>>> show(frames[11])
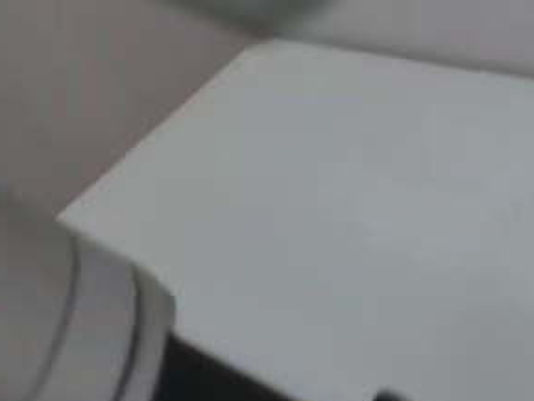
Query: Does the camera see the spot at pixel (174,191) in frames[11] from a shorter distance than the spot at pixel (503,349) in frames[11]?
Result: no
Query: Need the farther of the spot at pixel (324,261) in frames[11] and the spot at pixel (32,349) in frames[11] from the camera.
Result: spot at pixel (324,261) in frames[11]
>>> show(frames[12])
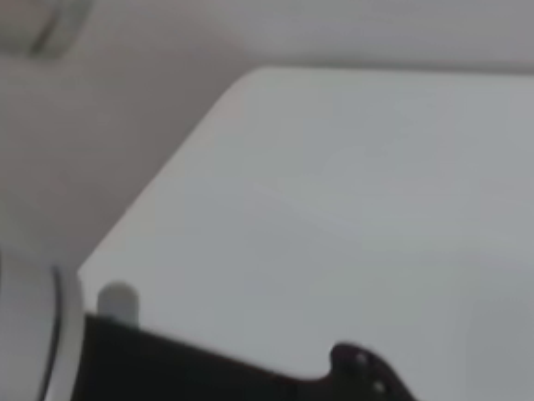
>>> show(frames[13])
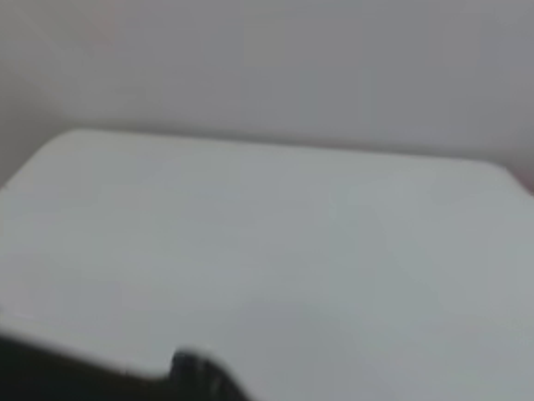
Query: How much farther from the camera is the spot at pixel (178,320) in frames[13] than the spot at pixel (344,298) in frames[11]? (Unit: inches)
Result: 3.2
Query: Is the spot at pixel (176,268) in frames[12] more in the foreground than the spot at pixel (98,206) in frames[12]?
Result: yes
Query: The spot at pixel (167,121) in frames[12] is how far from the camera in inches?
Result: 38.5
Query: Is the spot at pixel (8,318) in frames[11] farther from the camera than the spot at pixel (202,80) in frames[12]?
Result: no
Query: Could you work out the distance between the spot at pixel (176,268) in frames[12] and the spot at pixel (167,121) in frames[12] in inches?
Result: 13.0
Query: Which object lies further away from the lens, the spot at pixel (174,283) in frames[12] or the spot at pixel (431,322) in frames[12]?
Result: spot at pixel (174,283) in frames[12]
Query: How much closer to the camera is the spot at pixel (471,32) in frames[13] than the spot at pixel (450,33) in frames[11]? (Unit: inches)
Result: 3.8
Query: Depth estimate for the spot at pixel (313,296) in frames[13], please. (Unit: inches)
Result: 22.8
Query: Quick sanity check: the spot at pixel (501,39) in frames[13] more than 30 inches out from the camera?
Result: no
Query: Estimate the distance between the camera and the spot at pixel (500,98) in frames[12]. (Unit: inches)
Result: 24.5
